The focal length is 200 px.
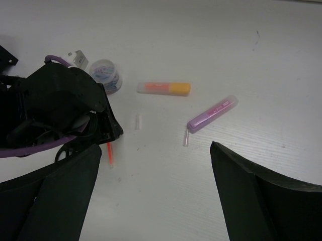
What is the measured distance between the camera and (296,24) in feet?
1.544

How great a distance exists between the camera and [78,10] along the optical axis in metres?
0.578

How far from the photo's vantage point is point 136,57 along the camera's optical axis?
49.1 centimetres

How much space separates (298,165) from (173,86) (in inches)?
11.22

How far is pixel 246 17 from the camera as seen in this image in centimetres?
49.6

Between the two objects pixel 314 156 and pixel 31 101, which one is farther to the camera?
pixel 314 156

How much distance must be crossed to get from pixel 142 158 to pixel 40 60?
392 millimetres

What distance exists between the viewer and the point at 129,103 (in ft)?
1.471

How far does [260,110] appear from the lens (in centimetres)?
40.6

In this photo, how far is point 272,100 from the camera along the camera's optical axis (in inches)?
16.15

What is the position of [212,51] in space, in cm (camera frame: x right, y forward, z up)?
(11.9, 47.1, 16.8)

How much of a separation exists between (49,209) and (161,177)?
1.021 feet

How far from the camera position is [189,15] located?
52.0 centimetres

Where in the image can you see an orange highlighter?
(164, 88)

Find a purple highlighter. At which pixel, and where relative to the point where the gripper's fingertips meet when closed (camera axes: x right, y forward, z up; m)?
(212,114), offset (0.107, 0.253, 0.035)

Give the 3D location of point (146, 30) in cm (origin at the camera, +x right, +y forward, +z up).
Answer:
(-4.0, 51.9, 24.1)

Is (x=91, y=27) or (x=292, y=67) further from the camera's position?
(x=91, y=27)

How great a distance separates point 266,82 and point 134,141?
1.022ft
